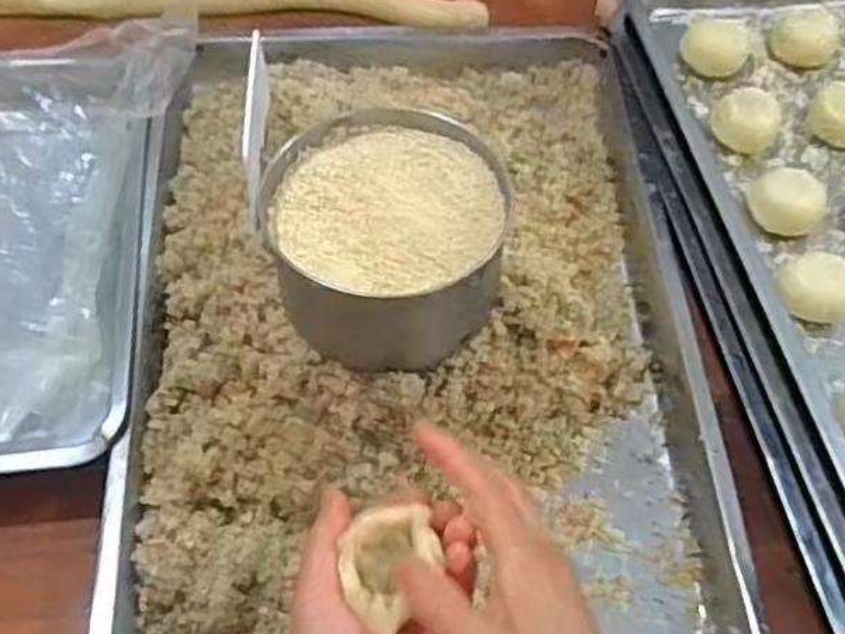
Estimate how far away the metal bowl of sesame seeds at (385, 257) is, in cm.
52.1
